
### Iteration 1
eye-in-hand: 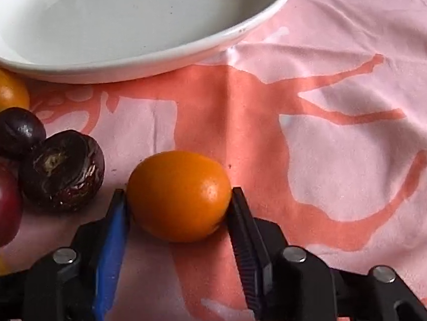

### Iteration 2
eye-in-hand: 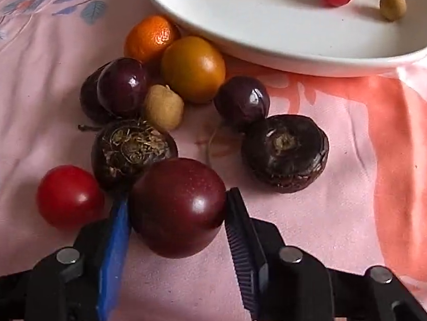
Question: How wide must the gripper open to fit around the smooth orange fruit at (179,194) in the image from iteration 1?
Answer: 38 millimetres

